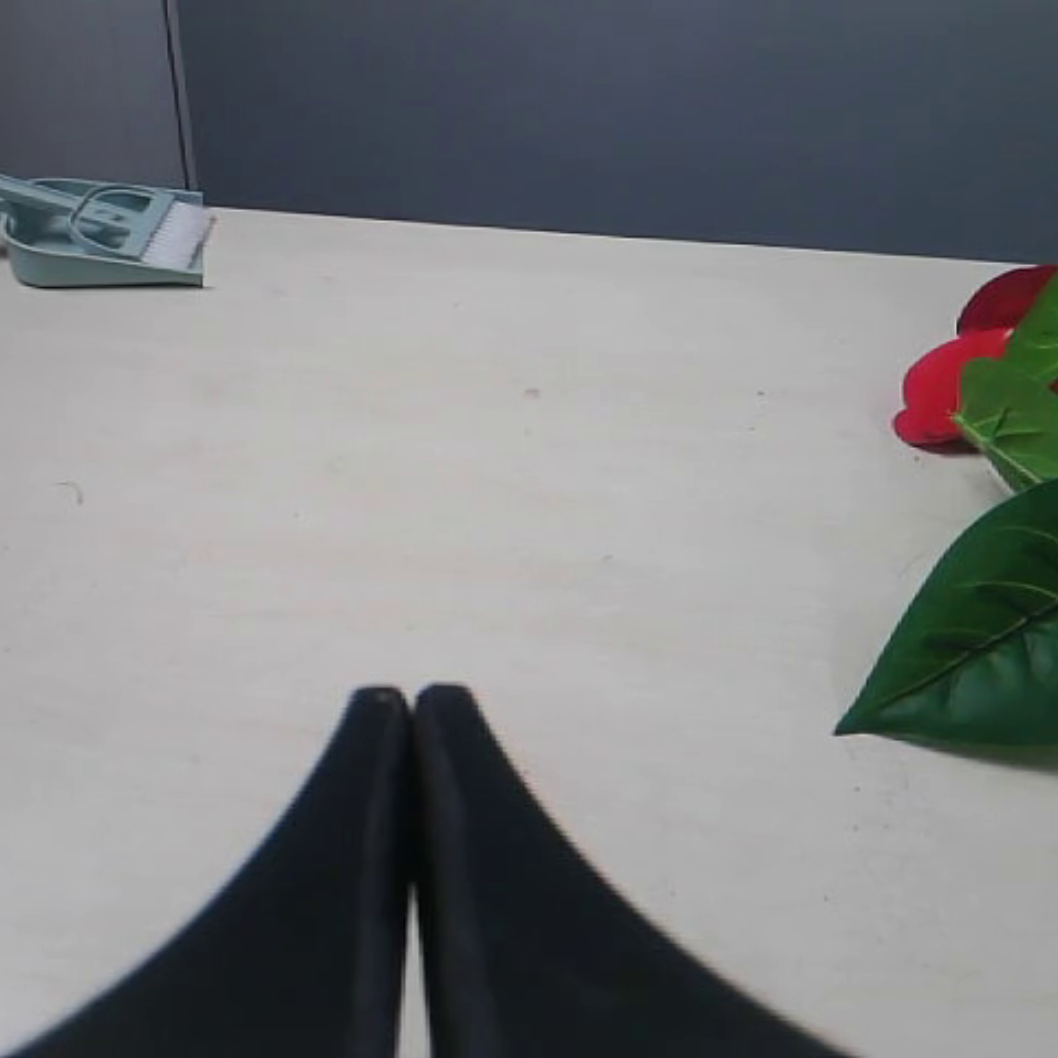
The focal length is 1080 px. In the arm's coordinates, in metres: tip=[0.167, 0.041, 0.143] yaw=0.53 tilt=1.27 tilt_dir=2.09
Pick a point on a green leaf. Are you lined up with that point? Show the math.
Green leaf: pixel (997, 655)
Going straight down, the gripper lands: below the picture
Error right in the picture ≈ 0.185 m
Error up in the picture ≈ 0.152 m
Picture right, in the arm's axes = (cos(yaw), sin(yaw)) = (cos(0.53), sin(0.53)) = (0.863, 0.506)
Picture up, in the arm's axes = (-sin(yaw), cos(yaw)) = (-0.506, 0.863)
Move = error right × picture right + error up × picture up = 0.185 × (0.863, 0.506) + 0.152 × (-0.506, 0.863) = (0.083, 0.225) m
New position = tip + move = (0.167, 0.041) + (0.083, 0.225) = (0.250, 0.266) m
Distance to move = √(0.083² + 0.225²) = 0.240 m
Lined up (within 0.02 m)? 0.240 ≥ 0.02, so no
